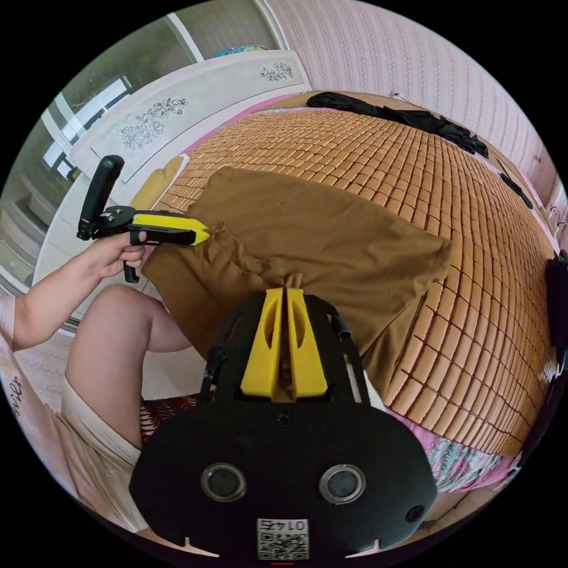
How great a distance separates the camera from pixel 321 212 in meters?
0.231

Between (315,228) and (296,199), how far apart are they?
0.238ft

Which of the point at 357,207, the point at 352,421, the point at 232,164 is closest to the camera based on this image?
the point at 352,421

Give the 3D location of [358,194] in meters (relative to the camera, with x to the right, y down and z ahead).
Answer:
(0.132, -0.171, 0.254)

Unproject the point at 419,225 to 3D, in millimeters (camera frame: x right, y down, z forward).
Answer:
(219, -104, 204)

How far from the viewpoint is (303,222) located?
232 millimetres

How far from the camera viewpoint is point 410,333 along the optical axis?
0.160 metres

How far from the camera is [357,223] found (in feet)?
0.689

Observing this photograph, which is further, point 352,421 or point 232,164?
point 232,164

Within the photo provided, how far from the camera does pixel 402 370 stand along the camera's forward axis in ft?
0.489

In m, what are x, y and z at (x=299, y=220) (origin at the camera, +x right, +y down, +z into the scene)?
(0.021, -0.103, 0.235)

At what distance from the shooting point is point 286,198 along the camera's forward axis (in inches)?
10.09

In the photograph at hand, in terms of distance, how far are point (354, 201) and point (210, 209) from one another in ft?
0.883

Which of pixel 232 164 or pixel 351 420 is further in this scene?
pixel 232 164

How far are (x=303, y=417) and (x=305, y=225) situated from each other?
0.756 feet

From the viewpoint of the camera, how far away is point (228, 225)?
26.2 centimetres

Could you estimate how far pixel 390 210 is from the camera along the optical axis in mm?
226

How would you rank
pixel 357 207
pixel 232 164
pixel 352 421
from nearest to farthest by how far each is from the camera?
pixel 352 421
pixel 357 207
pixel 232 164

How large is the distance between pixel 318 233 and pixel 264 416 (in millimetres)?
218

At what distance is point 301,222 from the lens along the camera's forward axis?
0.233 m

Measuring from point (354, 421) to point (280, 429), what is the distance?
2.5 centimetres

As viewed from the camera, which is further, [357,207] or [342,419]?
[357,207]

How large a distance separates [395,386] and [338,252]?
17.6cm
